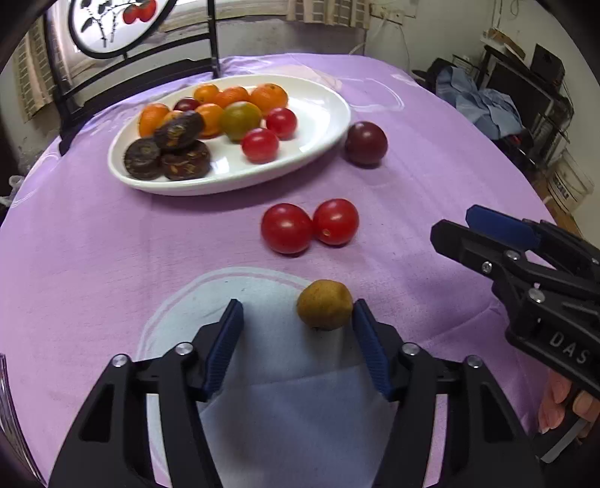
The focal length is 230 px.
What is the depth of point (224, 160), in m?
0.186
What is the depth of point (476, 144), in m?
0.251
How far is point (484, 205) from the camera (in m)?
0.179
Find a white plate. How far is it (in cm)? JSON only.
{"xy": [321, 112], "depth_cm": 22.9}
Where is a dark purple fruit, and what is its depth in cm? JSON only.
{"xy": [365, 146], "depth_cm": 17.9}
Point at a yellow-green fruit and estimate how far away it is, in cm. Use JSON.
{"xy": [323, 305], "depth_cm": 10.9}
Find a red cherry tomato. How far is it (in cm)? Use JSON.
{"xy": [286, 228], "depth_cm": 13.1}
